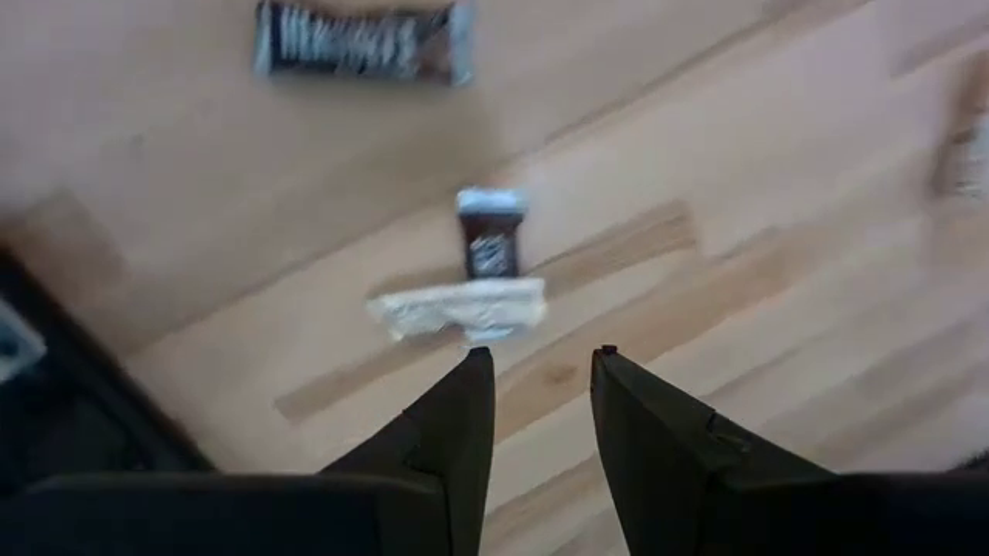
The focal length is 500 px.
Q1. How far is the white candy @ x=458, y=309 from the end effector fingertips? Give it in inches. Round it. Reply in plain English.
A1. The white candy @ x=458, y=309 is 5 inches away.

